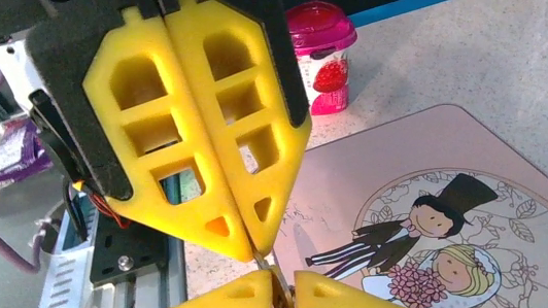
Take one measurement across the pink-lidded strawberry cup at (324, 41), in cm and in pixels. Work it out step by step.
Physical size ≈ 12.6 cm
Edges: (314, 1), (343, 109)
Size in the image = √((343 - 314)² + (109 - 1)²) = 112 px
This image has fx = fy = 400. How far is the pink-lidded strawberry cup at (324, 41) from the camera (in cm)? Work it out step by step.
Depth = focal length · physical size / size in the image = 400 · 12.6 / 112 = 45.0 cm
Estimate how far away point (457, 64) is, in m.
0.509
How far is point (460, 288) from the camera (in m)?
0.204
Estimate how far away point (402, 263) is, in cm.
22.2
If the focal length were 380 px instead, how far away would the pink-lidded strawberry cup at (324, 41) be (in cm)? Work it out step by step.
Depth = focal length · physical size / size in the image = 380 · 12.6 / 112 = 42.8 cm
